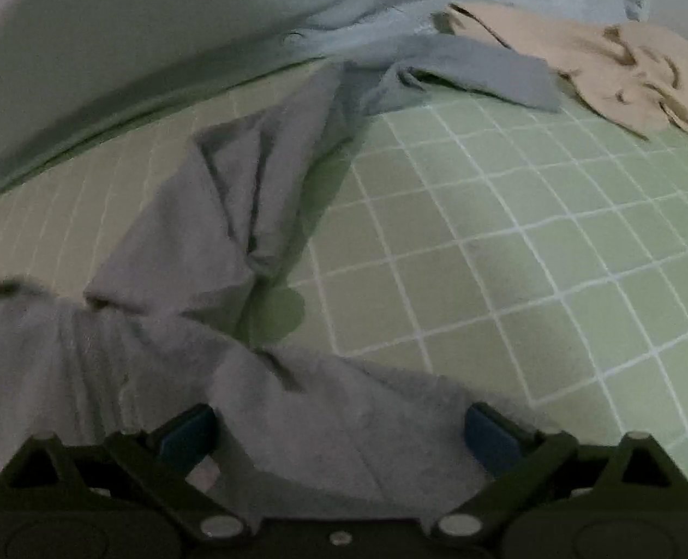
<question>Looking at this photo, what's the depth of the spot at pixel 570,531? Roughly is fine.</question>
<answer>5 cm</answer>
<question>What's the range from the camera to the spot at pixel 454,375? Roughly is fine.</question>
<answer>16 cm</answer>
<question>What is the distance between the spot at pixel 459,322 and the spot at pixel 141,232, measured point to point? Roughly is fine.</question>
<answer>17 cm</answer>
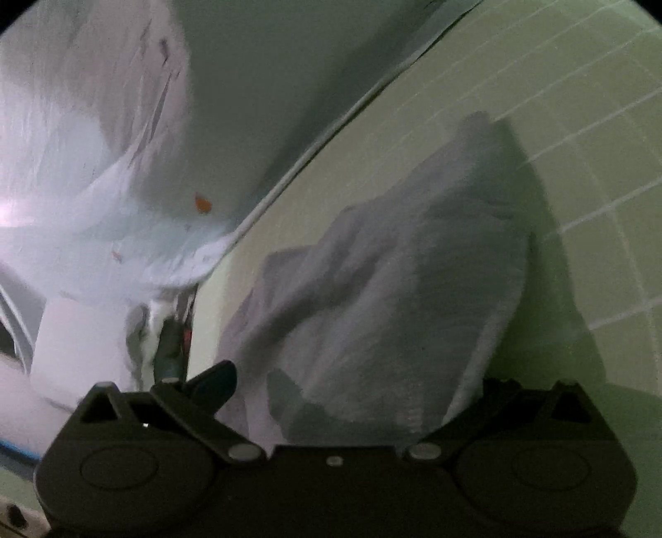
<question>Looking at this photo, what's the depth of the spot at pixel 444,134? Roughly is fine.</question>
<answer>19 cm</answer>
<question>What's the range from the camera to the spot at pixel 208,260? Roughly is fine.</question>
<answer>71 cm</answer>
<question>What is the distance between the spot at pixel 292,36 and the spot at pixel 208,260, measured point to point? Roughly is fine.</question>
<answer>58 cm</answer>
